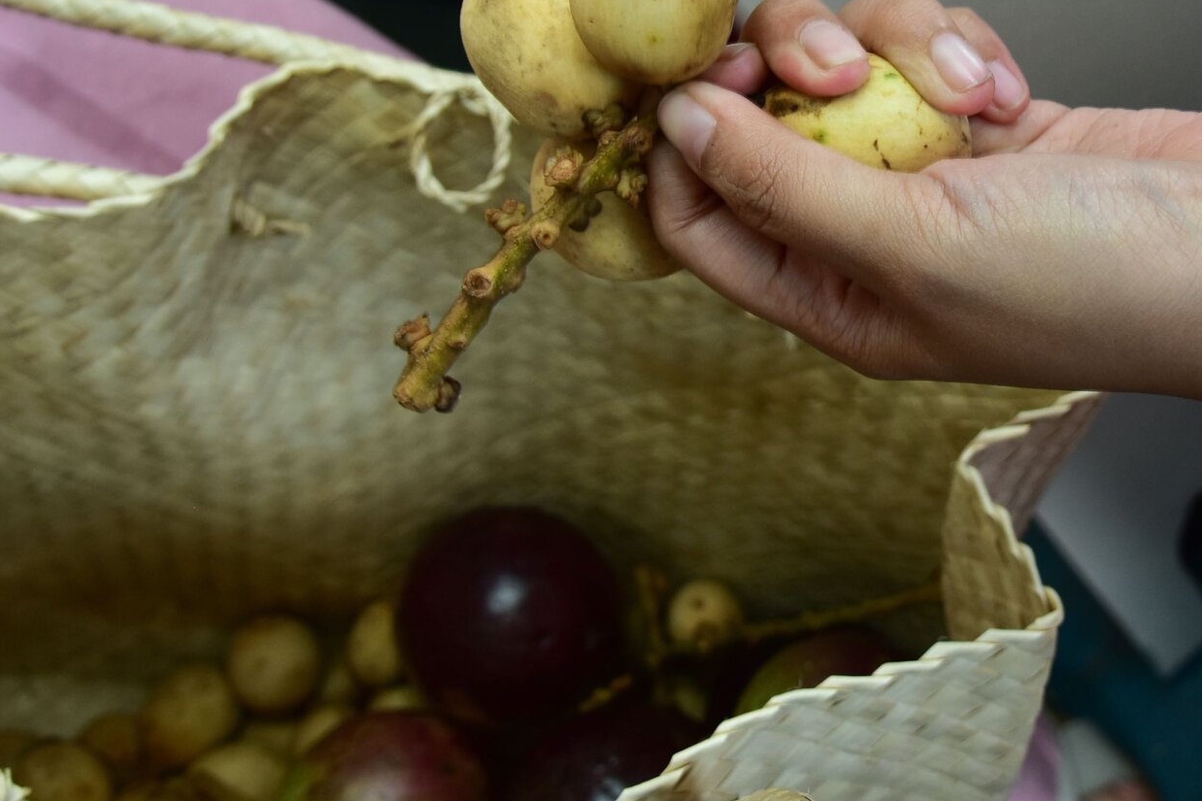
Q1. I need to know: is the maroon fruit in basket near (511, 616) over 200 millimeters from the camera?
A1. Yes.

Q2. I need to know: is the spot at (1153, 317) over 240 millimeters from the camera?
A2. Yes.

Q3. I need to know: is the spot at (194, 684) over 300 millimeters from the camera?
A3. Yes.

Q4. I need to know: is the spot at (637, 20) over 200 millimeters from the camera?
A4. Yes.

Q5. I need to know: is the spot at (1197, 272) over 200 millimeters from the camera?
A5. Yes.

